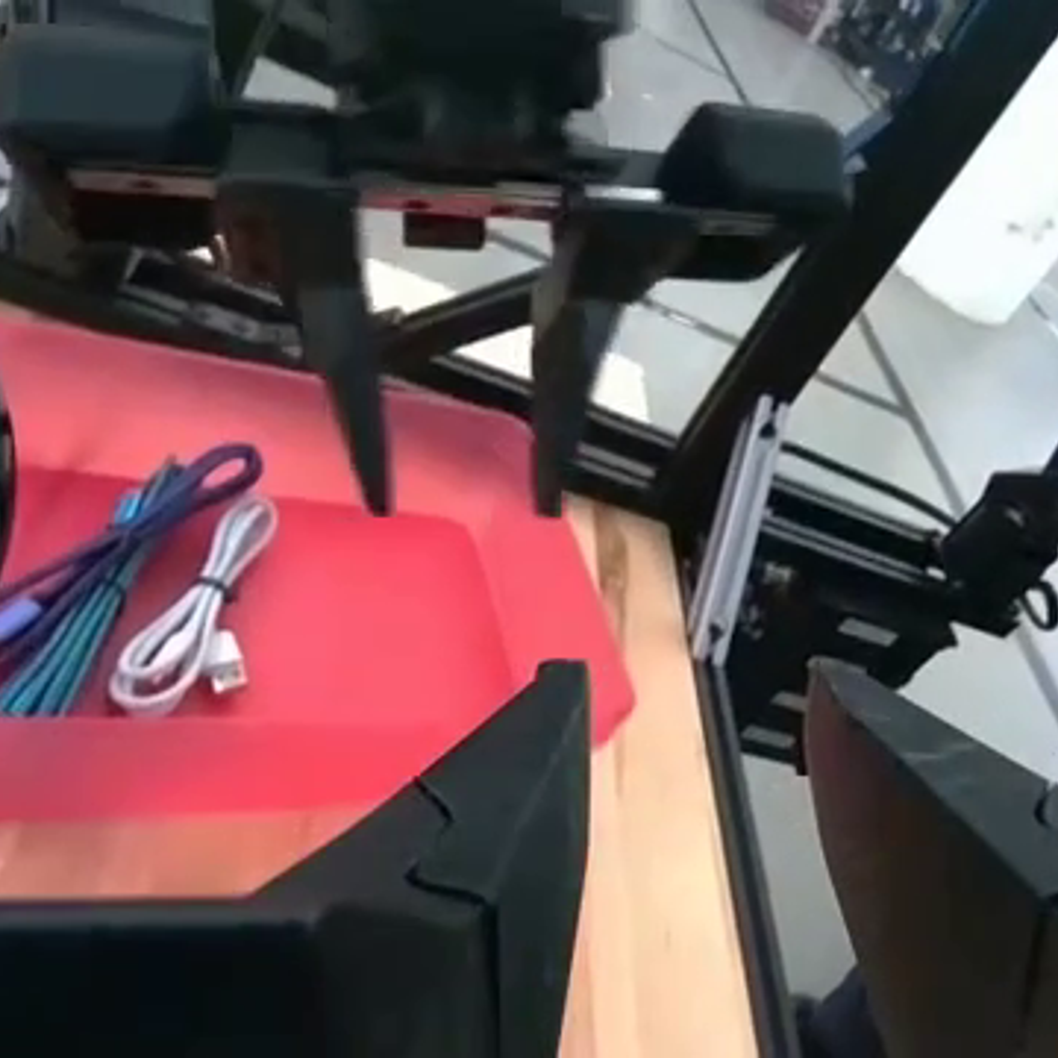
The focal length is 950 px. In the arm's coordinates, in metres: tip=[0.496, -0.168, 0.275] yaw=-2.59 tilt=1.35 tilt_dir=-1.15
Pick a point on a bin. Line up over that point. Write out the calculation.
Bin: pixel (404, 636)
Where the gripper would land: below the image
Gap right in the image ≈ 0.004 m
Gap up in the image ≈ 0.243 m
Image right, in the arm's axes = (cos(yaw), sin(yaw)) = (cos(-2.59), sin(-2.59)) = (-0.852, -0.524)
Image up, in the arm's axes = (-sin(yaw), cos(yaw)) = (0.524, -0.852)
Move = gap right × image right + gap up × image up = 0.004 × (-0.852, -0.524) + 0.243 × (0.524, -0.852) = (0.124, -0.209) m
Target = tip + move = (0.496, -0.168) + (0.124, -0.209) = (0.620, -0.377) m
Distance to move = √(0.124² + (-0.209)²) = 0.243 m
Lined up before moving (within 0.02 m)? 0.243 ≥ 0.02, so no
